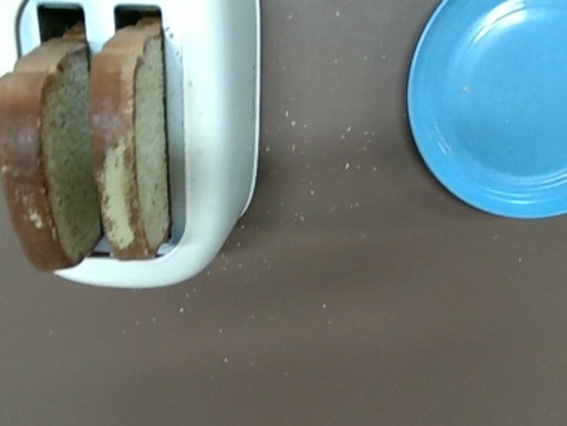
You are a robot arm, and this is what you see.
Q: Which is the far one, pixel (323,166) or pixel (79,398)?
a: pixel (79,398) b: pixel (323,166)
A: a: pixel (79,398)
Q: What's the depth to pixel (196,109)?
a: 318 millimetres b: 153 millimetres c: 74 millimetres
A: a: 318 millimetres
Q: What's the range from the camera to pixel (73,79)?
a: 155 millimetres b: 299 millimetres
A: b: 299 millimetres
